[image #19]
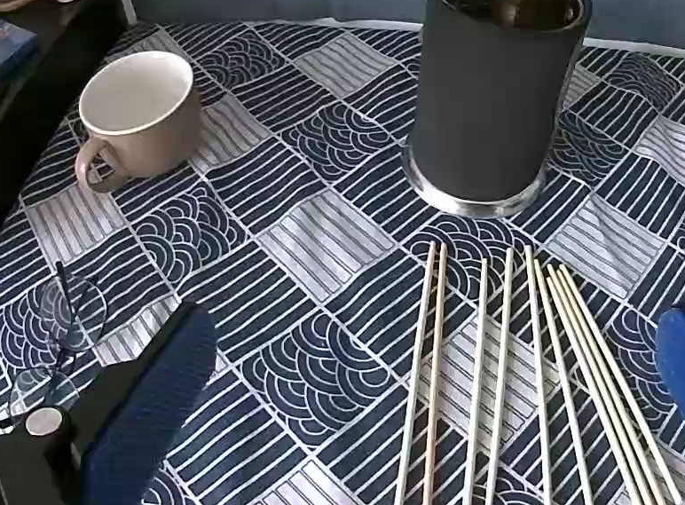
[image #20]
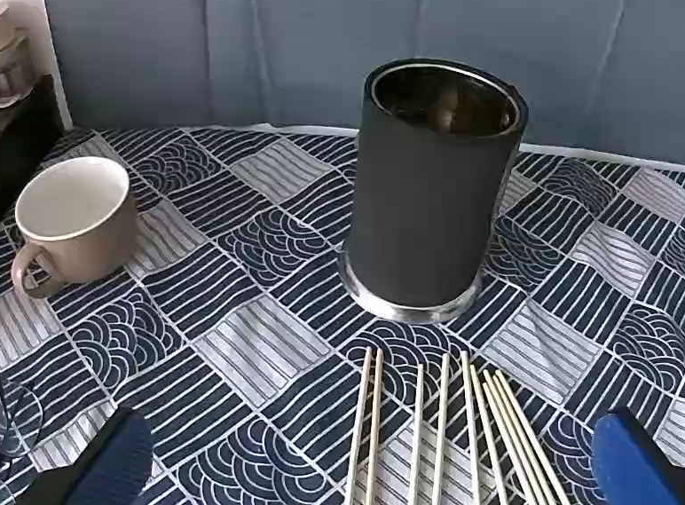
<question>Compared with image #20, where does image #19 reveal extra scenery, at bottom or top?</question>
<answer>bottom</answer>
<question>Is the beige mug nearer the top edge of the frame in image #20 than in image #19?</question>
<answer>no</answer>
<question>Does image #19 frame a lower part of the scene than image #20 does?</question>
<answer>yes</answer>
